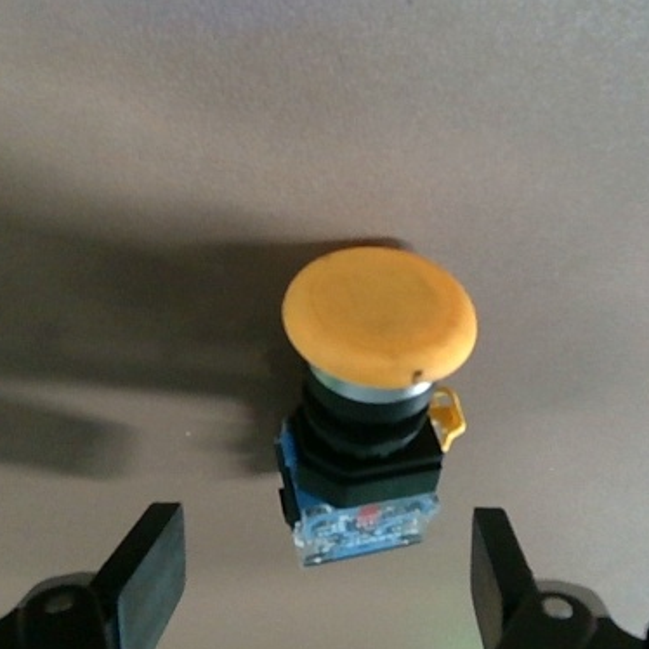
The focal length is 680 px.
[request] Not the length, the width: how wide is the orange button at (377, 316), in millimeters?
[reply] Maybe 37 millimeters.
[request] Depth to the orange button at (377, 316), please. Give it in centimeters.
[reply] The orange button at (377, 316) sits about 12.7 centimeters away.
